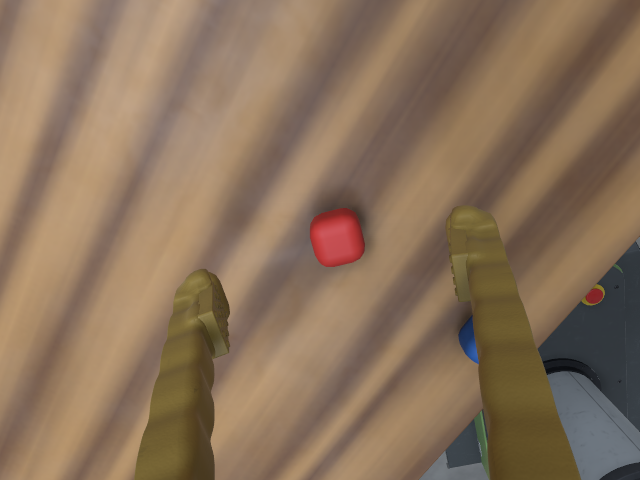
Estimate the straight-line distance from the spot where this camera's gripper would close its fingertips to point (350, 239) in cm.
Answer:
2.3

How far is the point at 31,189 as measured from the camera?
0.694 ft

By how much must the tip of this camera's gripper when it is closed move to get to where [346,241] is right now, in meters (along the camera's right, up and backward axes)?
(0.007, 0.010, -0.018)

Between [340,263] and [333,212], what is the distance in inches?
1.02

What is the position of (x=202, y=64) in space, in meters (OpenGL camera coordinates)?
(-0.056, 0.084, -0.190)

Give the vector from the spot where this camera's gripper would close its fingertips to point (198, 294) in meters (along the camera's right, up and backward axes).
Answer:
(-0.053, -0.011, 0.017)

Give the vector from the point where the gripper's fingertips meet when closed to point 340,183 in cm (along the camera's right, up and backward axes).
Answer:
(0.5, 4.0, -3.5)

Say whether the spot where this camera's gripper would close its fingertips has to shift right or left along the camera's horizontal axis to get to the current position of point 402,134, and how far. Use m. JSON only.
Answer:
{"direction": "right", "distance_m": 0.036}

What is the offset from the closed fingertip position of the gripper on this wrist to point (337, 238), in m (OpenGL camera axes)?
(0.003, 0.011, -0.018)

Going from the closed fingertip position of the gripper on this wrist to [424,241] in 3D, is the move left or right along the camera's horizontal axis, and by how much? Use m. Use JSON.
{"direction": "right", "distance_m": 0.052}

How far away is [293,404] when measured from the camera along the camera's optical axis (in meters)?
0.257

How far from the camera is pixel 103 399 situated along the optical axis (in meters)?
0.257

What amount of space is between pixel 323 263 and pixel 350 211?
0.097 ft

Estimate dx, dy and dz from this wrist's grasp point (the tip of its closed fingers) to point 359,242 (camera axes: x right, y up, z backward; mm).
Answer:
(14, 9, -21)

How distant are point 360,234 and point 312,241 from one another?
0.024 m

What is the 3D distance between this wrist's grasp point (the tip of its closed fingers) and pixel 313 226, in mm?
29

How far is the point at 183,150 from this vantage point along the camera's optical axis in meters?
0.204

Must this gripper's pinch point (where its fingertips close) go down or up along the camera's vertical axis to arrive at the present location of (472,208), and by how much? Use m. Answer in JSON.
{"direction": "up", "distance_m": 0.022}

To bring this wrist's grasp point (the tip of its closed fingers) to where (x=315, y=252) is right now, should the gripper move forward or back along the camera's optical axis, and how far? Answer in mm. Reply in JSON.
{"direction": "forward", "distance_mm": 25}

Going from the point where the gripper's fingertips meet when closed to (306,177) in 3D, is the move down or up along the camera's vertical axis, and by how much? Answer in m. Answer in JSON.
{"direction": "up", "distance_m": 0.043}
